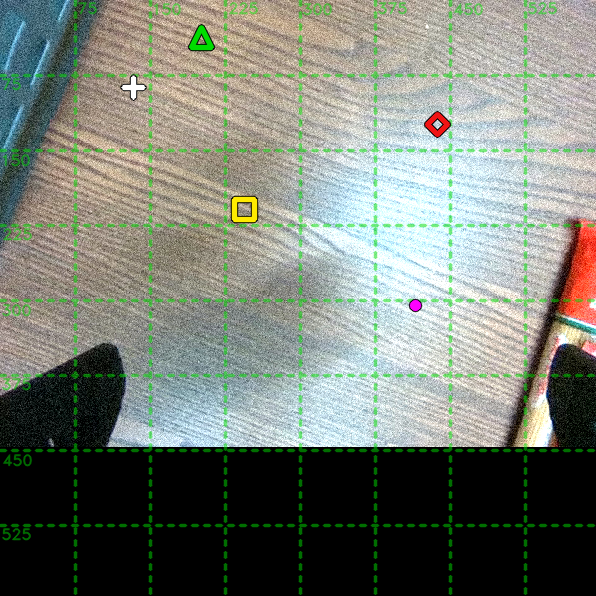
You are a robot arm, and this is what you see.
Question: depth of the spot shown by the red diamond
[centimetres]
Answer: 26.4

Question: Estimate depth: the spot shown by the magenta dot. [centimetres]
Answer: 26.3

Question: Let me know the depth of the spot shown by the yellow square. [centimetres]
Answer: 26.4

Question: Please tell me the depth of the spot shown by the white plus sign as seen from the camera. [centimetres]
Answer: 26.6

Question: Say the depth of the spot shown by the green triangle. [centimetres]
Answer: 26.6

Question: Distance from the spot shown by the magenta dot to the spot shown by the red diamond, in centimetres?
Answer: 12.2

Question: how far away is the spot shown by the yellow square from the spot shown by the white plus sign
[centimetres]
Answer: 10.5

